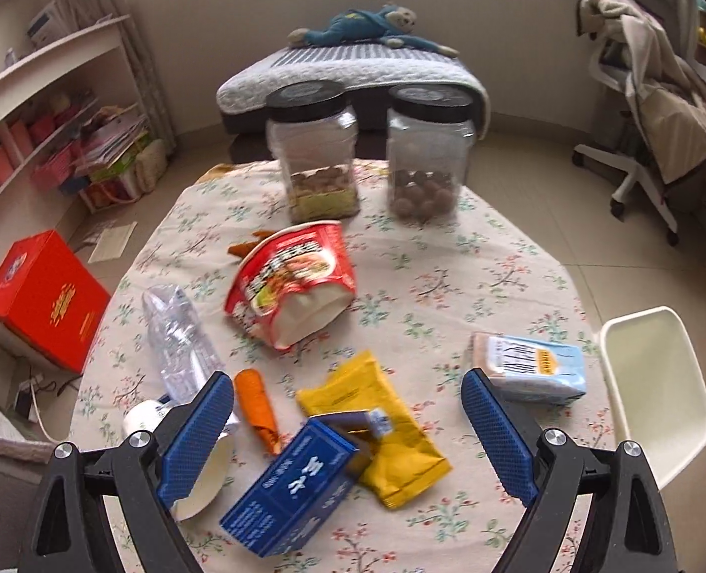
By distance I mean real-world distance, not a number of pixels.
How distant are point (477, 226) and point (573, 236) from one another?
0.578 metres

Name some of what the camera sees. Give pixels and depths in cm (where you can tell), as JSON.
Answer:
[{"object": "dark blue cardboard box", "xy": [289, 491], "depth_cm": 16.2}, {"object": "torn white paper cup", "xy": [204, 481]}, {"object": "flowered cloth", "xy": [453, 282], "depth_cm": 32.1}, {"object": "white plastic bin", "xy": [653, 392]}, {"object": "orange wrapper", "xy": [257, 409], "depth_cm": 23.4}, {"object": "yellow foil packet", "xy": [378, 436], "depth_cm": 20.6}]

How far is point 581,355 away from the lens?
0.224m

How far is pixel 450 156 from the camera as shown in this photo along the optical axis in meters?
0.305

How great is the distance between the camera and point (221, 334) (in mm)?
298

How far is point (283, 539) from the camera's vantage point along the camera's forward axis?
14.6 cm

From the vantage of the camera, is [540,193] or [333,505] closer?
[333,505]

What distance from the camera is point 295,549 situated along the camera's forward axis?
0.550ft

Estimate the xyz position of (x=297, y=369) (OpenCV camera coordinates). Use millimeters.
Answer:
(-51, 76, 274)

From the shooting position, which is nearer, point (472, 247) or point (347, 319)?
point (347, 319)

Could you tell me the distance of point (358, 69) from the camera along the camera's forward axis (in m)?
0.487

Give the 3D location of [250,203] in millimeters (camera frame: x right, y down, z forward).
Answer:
(-147, -119, 415)

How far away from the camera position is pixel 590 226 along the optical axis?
2.403 feet

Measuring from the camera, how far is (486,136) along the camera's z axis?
1052 mm

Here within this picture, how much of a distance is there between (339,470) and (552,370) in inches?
7.62

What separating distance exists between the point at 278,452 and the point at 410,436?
106 mm

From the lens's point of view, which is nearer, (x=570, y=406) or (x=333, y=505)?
(x=333, y=505)

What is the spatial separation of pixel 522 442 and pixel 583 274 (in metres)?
0.787
